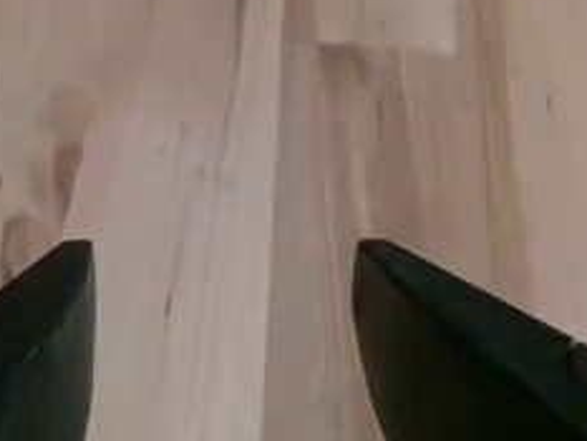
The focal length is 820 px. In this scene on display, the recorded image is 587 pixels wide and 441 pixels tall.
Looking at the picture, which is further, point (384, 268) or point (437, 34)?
point (437, 34)

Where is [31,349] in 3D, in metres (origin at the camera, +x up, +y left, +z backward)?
(-0.012, 0.024, -0.073)

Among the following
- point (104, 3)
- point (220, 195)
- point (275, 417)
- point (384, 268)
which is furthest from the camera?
point (104, 3)

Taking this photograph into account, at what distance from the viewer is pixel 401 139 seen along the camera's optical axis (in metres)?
0.196

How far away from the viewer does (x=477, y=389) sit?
0.261 feet

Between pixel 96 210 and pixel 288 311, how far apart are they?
4.6cm

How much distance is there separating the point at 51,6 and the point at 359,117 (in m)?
0.084

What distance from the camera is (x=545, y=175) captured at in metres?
0.195

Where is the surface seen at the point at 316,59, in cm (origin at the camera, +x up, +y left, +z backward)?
(4.0, -0.5, -20.5)

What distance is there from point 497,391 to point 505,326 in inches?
0.41

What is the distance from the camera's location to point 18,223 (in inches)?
6.74

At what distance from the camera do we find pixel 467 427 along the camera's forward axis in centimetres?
8.3

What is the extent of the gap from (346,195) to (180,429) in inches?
2.49

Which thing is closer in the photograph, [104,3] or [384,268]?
[384,268]

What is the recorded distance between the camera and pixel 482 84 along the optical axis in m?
0.208

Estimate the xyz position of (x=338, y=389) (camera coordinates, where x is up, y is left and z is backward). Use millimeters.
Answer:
(-31, -8, -163)

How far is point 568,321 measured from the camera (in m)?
0.177

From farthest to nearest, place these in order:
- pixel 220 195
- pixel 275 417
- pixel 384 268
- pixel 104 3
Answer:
pixel 104 3 → pixel 220 195 → pixel 275 417 → pixel 384 268

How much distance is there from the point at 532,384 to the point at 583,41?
0.165 m

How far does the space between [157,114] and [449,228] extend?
7.0 cm

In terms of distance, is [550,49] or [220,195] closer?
[220,195]

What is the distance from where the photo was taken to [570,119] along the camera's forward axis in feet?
0.671

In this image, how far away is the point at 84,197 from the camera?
6.96 inches
